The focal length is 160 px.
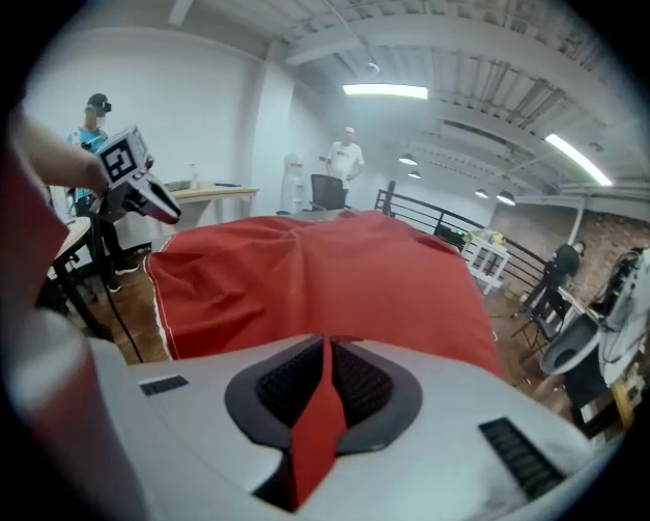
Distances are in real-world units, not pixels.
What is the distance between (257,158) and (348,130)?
142.4 cm

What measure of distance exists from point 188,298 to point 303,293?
189 mm

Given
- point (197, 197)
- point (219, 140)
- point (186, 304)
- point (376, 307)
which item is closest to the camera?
point (186, 304)

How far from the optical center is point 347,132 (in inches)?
77.12

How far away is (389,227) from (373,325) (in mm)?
581

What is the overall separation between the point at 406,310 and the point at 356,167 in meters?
2.575

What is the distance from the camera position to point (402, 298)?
303mm

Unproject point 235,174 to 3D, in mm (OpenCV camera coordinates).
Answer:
(-1296, -1230, 1914)

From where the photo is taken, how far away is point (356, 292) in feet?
0.987

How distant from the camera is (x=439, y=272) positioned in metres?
0.437

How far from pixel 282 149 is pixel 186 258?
9.140ft

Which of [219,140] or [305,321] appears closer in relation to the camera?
[305,321]

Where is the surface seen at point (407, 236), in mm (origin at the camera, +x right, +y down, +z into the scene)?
(406, -118, 707)

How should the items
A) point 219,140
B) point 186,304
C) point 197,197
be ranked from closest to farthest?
point 186,304, point 197,197, point 219,140

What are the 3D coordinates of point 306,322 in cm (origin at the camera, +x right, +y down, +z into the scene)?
(-2.8, 9.1, 22.2)

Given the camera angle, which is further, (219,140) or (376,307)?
(219,140)

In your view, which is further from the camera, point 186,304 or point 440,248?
point 440,248

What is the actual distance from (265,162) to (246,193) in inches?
43.20

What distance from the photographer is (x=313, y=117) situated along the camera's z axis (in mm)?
2380

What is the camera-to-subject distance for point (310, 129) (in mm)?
2480

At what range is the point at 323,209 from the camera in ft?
4.990

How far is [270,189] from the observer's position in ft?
7.520

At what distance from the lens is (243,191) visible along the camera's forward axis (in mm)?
1235
